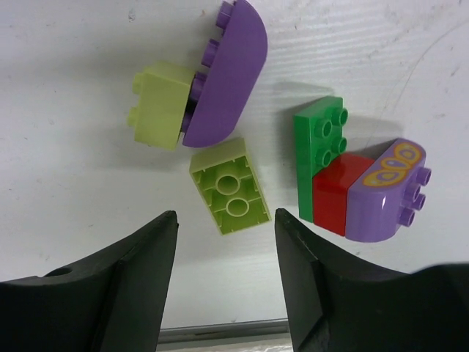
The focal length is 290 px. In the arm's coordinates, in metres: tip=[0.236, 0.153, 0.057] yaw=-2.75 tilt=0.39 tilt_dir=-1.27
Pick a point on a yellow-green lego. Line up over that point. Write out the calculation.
Yellow-green lego: pixel (222, 171)
Going straight down, the gripper lands at: (225, 202)
Gap right in the picture ≈ -0.001 m
Gap up in the picture ≈ 0.019 m
Picture right, in the arm's axes = (cos(yaw), sin(yaw)) = (cos(-2.75), sin(-2.75)) = (-0.924, -0.382)
Picture up, in the arm's axes = (-sin(yaw), cos(yaw)) = (0.382, -0.924)
Move = gap right × picture right + gap up × picture up = -0.001 × (-0.924, -0.382) + 0.019 × (0.382, -0.924) = (0.008, -0.017) m
Goal = tip + move = (0.236, 0.153) + (0.008, -0.017) = (0.244, 0.136) m
Distance to move = √(0.008² + (-0.017)²) = 0.019 m
Lined up to begin with (within 0.02 m)? 0.019 < 0.02, so yes
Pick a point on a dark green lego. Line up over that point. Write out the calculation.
Dark green lego: pixel (319, 142)
Going straight down, the gripper lands at: (225, 202)
Gap right in the picture ≈ 0.048 m
Gap up in the picture ≈ 0.034 m
Picture right, in the arm's axes = (cos(yaw), sin(yaw)) = (cos(-2.75), sin(-2.75)) = (-0.924, -0.382)
Picture up, in the arm's axes = (-sin(yaw), cos(yaw)) = (0.382, -0.924)
Move = gap right × picture right + gap up × picture up = 0.048 × (-0.924, -0.382) + 0.034 × (0.382, -0.924) = (-0.031, -0.050) m
Goal = tip + move = (0.236, 0.153) + (-0.031, -0.050) = (0.205, 0.103) m
Distance to move = √((-0.031)² + (-0.050)²) = 0.059 m
Lined up to begin with (within 0.02 m)? 0.059 ≥ 0.02, so no
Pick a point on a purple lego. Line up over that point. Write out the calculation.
Purple lego: pixel (385, 198)
Going straight down, the gripper lands at: (225, 202)
Gap right in the picture ≈ 0.073 m
Gap up in the picture ≈ 0.015 m
Picture right, in the arm's axes = (cos(yaw), sin(yaw)) = (cos(-2.75), sin(-2.75)) = (-0.924, -0.382)
Picture up, in the arm's axes = (-sin(yaw), cos(yaw)) = (0.382, -0.924)
Move = gap right × picture right + gap up × picture up = 0.073 × (-0.924, -0.382) + 0.015 × (0.382, -0.924) = (-0.062, -0.042) m
Goal = tip + move = (0.236, 0.153) + (-0.062, -0.042) = (0.174, 0.111) m
Distance to move = √((-0.062)² + (-0.042)²) = 0.075 m
Lined up to begin with (within 0.02 m)? 0.075 ≥ 0.02, so no
